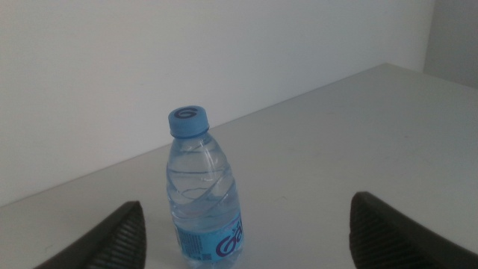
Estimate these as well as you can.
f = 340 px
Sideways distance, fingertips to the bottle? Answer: left 3.6 centimetres
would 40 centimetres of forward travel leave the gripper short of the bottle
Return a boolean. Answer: false
